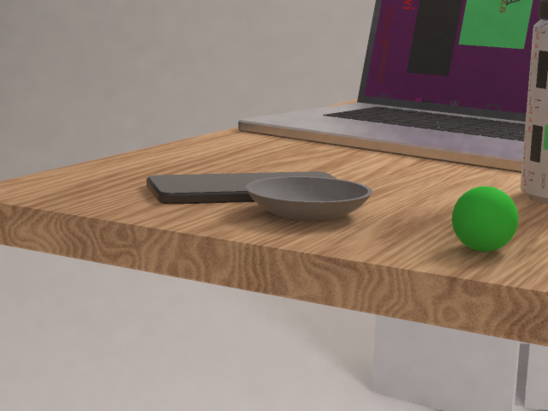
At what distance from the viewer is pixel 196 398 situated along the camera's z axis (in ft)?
7.065

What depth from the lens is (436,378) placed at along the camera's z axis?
6.960ft

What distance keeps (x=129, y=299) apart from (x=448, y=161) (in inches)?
76.18

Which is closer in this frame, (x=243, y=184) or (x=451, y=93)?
(x=243, y=184)

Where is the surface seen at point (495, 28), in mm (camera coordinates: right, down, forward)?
(247, -197, 1175)

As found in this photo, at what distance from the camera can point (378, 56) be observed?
4.139ft

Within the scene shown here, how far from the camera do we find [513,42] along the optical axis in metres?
1.160

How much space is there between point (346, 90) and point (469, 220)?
3.123 meters

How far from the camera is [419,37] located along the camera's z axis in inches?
48.46

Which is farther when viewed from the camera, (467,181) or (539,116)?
(467,181)

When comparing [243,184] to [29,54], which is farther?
[29,54]

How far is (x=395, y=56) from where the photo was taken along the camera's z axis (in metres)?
1.248

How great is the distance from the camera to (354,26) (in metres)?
3.665

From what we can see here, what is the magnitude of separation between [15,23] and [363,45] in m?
1.306

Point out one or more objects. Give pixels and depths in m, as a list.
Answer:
- laptop [432, 86]: 1.214 m

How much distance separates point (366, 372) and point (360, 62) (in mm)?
1619

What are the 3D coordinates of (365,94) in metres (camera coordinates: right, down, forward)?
(0.110, -0.133, 1.267)

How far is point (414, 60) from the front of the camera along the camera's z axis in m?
1.231
